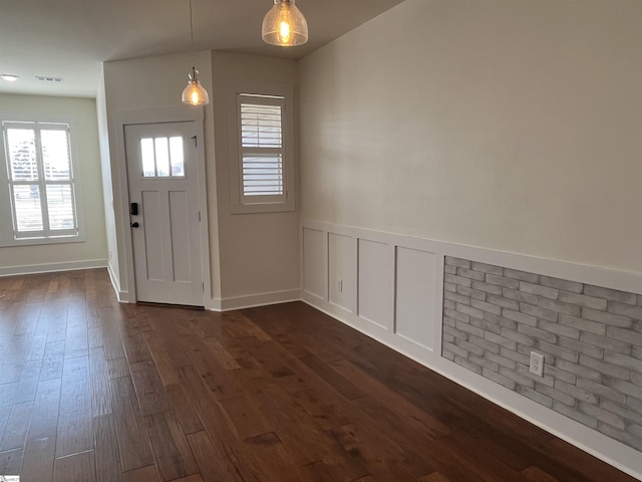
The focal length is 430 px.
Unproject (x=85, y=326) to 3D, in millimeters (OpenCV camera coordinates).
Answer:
(-2313, 843, 4273)

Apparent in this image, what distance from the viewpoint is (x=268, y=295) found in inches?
195

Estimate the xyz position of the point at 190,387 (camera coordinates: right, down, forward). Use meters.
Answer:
(-0.90, 1.01, 3.00)

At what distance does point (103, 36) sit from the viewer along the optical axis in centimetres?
388

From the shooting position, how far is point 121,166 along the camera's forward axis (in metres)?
4.79

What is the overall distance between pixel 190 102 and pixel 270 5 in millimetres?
967

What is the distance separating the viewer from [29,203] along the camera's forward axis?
22.0 ft

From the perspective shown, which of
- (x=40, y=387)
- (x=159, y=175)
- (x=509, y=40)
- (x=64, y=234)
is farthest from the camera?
(x=64, y=234)

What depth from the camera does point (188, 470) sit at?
2.13 m

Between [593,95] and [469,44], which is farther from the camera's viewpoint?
[469,44]

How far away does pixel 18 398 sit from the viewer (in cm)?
287

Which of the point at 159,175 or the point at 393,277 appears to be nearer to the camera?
the point at 393,277

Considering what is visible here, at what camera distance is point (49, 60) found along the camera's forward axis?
4.68 m

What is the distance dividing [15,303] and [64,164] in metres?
2.67

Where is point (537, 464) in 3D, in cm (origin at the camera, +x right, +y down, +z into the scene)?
(106, 110, 213)

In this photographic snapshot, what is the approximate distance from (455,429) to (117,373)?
94.7 inches

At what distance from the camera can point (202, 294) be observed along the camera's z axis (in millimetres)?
4809

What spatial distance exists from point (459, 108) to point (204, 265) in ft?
10.2

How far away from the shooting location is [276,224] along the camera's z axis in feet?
16.1

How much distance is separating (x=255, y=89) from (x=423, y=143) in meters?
2.24

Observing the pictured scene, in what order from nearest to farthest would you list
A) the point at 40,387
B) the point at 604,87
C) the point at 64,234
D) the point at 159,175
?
the point at 604,87
the point at 40,387
the point at 159,175
the point at 64,234

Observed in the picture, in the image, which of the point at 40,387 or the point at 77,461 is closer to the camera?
the point at 77,461

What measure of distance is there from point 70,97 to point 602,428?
7734 millimetres
